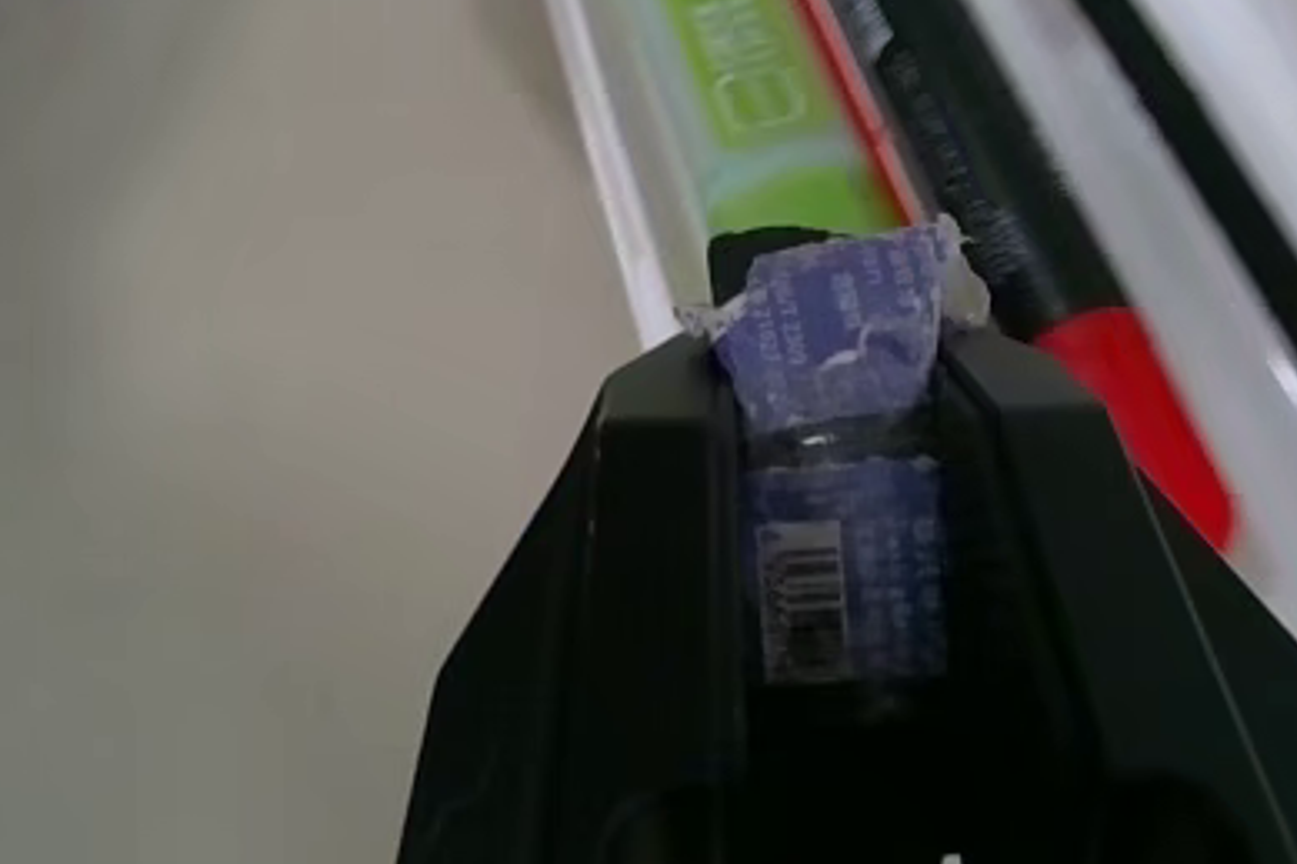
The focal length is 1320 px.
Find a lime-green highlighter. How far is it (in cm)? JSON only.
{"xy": [775, 155], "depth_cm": 19.8}
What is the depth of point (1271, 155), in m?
0.20
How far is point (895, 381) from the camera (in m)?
0.08
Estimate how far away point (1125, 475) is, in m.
0.07
